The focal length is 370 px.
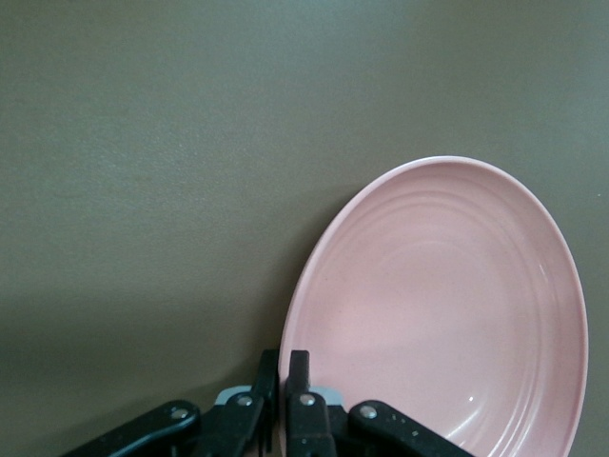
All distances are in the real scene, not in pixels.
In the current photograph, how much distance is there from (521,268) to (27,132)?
249mm

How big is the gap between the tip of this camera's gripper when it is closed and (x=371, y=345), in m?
0.046

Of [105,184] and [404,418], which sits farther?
[105,184]

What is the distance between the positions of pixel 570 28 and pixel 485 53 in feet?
0.301

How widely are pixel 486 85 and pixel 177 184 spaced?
19.4 cm

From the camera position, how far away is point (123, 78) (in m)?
0.146

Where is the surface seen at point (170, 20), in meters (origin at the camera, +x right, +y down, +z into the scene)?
(-0.058, -0.089, 0.154)

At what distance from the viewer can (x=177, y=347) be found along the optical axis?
0.493 feet

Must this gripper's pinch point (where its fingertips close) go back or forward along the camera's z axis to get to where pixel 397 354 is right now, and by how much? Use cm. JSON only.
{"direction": "forward", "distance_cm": 2.3}

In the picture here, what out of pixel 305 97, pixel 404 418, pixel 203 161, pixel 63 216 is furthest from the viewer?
pixel 305 97

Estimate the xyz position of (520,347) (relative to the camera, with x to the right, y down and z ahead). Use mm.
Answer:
(127, 68, 217)

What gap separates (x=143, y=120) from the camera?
0.148 m

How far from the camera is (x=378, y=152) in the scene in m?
0.193

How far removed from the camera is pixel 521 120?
0.238 m

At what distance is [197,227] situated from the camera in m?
0.155

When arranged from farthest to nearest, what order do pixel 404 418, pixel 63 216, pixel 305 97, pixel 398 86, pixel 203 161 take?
pixel 398 86, pixel 305 97, pixel 203 161, pixel 63 216, pixel 404 418

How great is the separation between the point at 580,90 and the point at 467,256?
0.170 m

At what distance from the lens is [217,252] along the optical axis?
15.8 cm

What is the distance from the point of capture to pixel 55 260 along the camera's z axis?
135 mm

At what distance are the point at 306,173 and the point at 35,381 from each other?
13.5 cm

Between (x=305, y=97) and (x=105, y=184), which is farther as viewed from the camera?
(x=305, y=97)

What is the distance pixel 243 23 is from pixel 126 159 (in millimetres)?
81

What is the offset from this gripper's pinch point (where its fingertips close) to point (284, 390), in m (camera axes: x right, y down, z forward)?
(0.001, -0.002, -0.025)

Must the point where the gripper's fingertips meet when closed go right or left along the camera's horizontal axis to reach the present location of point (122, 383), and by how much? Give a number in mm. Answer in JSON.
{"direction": "left", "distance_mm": 62}

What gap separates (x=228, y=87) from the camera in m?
0.163

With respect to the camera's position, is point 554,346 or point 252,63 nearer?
point 252,63

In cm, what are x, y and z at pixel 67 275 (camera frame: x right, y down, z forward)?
(-9.0, 1.6, 13.6)
